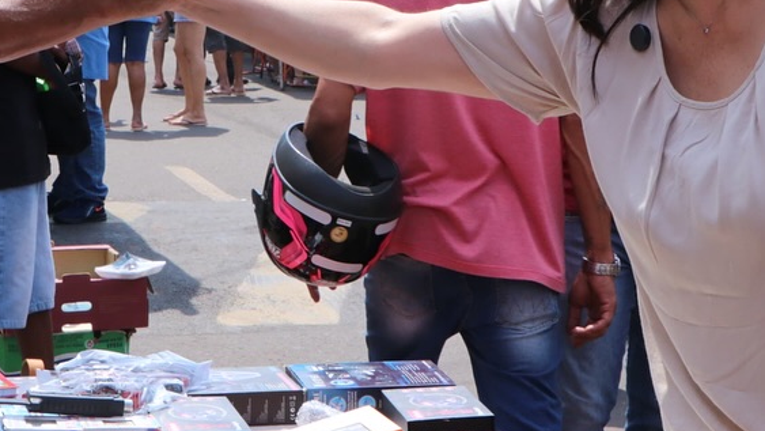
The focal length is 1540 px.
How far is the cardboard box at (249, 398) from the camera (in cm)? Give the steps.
Edge pixels: (186, 391), (303, 391)
Actual span ≈ 25.5 cm
Span in pixels = 303 - 186 = 117 px
Depth = focal length · actual span / span in pixels = 1540 · 25.5 / 117 = 335.6 cm
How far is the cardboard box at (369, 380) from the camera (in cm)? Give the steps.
Edge pixels: (297, 383), (453, 380)
Actual span ≈ 34.3 cm
Span in pixels = √((453 - 297)² + (383 - 380)²) = 156 px
Depth = focal length · actual span / span in pixels = 1540 · 34.3 / 156 = 338.6 cm
